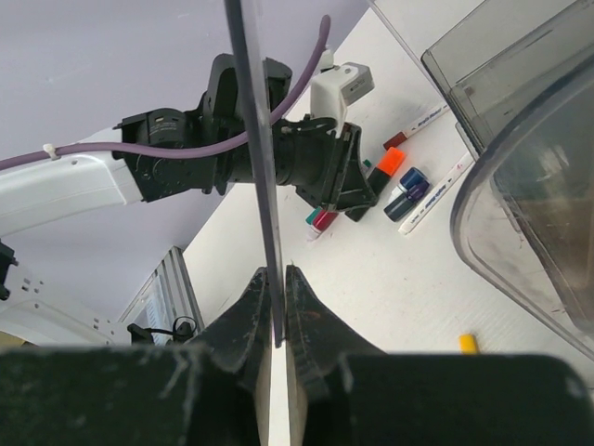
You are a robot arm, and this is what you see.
the surface at <403, 41> camera depth (cm) = 61
the surface at <174, 47> vs the surface at <98, 307> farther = surface at <98, 307>
the surface at <218, 171> depth value (cm) = 37
depth at the surface at <108, 178> (cm) = 35
the surface at <173, 50> depth (from camera) (cm) = 65
estimated 3D distance, the surface at <173, 50> to the surface at <108, 178> (cm) = 39
the surface at <426, 78> observed depth (cm) = 54
the surface at <403, 41> distance from the surface at <218, 171> (cm) = 40
